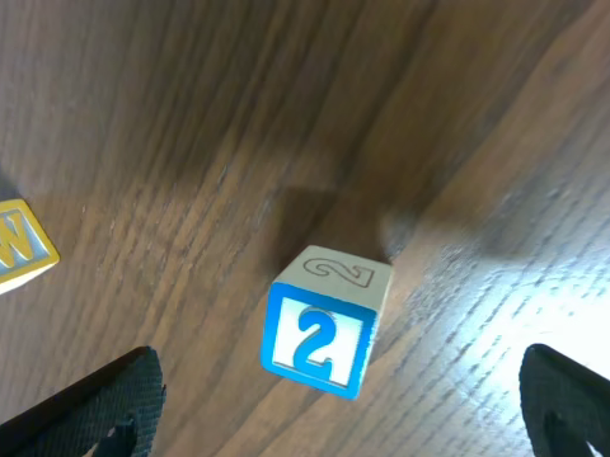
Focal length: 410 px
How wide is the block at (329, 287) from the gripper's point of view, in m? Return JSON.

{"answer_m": 0.029}

